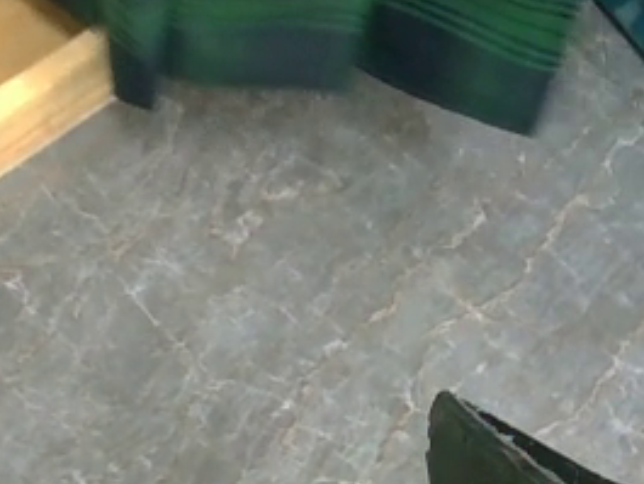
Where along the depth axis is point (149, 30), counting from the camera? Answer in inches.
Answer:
17.0 inches.
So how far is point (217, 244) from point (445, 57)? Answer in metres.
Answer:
0.149 metres.
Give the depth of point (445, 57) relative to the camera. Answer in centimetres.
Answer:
46.0 centimetres.
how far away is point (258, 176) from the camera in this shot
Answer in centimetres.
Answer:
53.5 centimetres.
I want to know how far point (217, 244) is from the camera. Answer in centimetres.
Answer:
50.8 centimetres.
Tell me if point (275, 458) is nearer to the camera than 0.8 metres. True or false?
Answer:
True.
